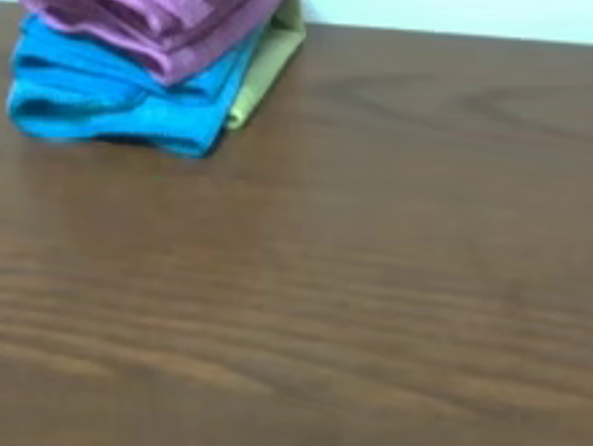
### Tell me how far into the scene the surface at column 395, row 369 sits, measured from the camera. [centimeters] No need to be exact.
Estimated at 34 centimeters.

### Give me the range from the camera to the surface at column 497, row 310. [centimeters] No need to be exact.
That's 37 centimeters.

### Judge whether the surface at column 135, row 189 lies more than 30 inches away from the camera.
No

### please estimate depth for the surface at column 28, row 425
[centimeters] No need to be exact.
I'd say 31 centimeters.

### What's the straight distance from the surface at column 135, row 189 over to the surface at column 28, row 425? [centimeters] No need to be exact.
Approximately 16 centimeters.

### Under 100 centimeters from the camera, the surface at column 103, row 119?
Yes

